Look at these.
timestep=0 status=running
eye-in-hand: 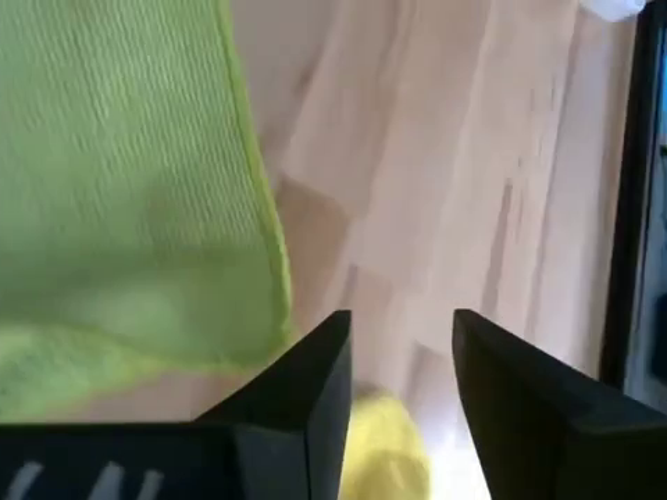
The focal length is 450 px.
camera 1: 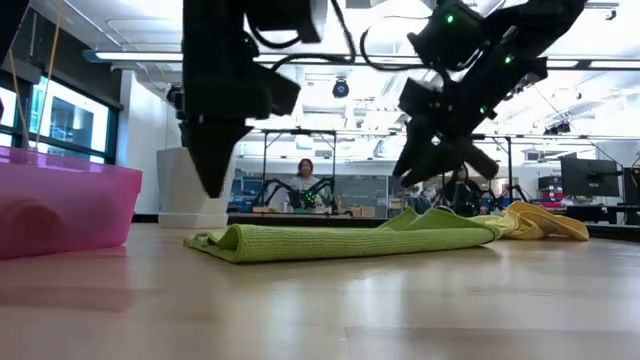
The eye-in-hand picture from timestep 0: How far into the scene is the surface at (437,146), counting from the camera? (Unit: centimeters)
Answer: 22.8 cm
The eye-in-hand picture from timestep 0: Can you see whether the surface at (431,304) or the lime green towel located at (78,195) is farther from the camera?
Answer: The surface at (431,304)
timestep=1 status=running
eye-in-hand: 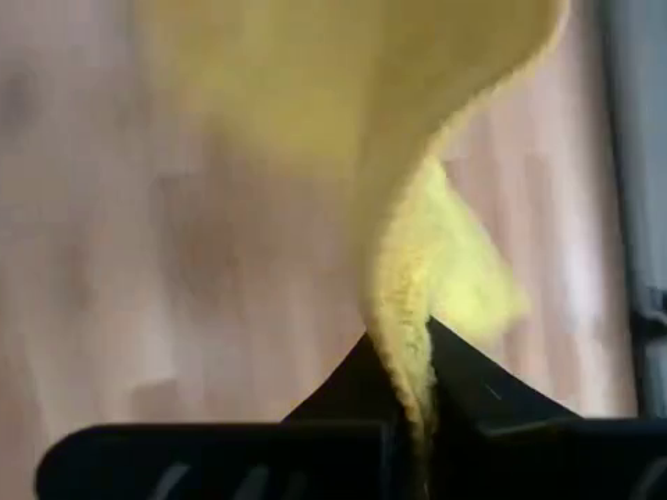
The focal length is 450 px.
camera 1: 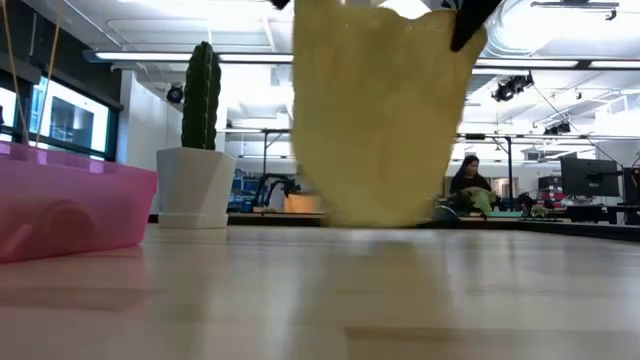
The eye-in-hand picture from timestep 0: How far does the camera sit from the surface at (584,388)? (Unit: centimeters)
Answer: 6.4 cm
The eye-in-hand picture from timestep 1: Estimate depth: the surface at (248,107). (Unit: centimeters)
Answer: 33.5 cm
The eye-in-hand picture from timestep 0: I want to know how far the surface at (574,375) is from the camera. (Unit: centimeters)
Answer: 6.8 cm
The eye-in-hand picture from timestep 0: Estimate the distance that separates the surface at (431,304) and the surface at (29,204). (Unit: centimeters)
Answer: 16.4 cm
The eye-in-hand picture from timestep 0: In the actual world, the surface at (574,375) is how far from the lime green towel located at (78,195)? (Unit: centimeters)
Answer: 13.8 cm
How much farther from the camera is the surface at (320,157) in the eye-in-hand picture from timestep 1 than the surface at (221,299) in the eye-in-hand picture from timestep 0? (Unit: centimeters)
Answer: 18.8 cm
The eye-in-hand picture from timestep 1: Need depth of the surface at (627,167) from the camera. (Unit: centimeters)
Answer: 43.6 cm
